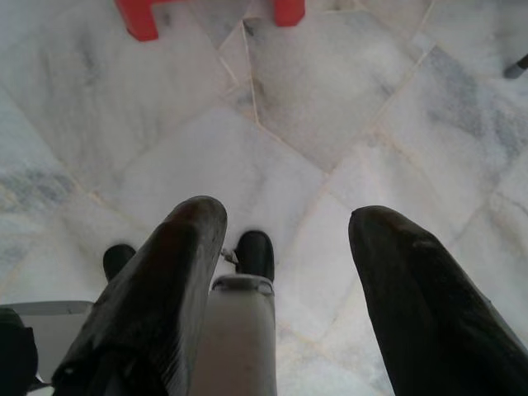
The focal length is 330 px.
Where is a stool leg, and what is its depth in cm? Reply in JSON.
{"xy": [140, 21], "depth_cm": 58.6}
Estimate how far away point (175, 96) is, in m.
0.648
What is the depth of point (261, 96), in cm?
65.4
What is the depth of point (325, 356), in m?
0.649
